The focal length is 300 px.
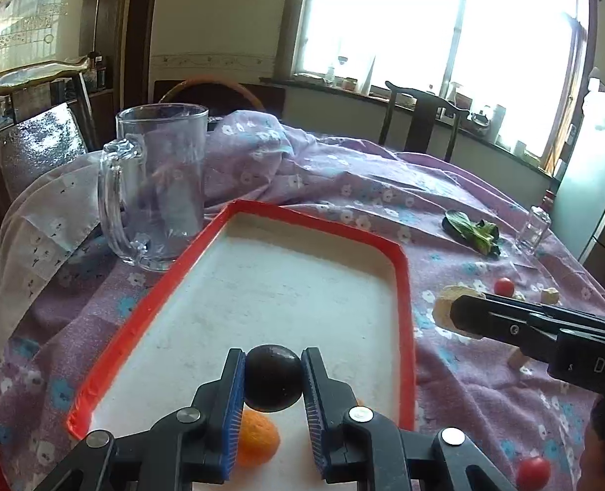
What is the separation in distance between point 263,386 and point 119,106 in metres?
1.600

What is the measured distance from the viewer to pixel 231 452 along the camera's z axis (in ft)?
0.219

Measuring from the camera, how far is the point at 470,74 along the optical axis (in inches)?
53.63

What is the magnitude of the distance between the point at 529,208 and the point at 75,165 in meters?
2.172

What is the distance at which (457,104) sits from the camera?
144.1 cm

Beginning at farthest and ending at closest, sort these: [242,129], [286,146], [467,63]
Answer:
[467,63], [286,146], [242,129]

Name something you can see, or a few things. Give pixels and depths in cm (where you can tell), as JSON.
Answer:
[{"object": "small bottle", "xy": [535, 232], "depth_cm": 50.4}, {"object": "glass mug", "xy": [156, 189]}, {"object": "orange", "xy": [256, 438], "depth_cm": 14.2}, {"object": "dark round fruit", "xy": [272, 378], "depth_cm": 11.1}, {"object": "red-rimmed white tray", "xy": [406, 308], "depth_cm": 26.7}]

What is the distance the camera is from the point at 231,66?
1.463 meters

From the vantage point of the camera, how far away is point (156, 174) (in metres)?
0.226

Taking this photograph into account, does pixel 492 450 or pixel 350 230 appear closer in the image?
pixel 492 450

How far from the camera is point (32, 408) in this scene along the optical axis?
0.133 metres

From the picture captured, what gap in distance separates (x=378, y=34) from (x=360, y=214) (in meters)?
1.531

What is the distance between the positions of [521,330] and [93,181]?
40.6cm

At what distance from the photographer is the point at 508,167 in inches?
58.57

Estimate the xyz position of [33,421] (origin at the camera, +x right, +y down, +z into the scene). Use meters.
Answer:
(-0.195, 0.123, 0.127)

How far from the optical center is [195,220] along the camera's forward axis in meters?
0.280

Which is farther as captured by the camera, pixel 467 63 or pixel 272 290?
pixel 467 63

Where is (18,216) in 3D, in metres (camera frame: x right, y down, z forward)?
(-0.323, -0.046, 0.237)
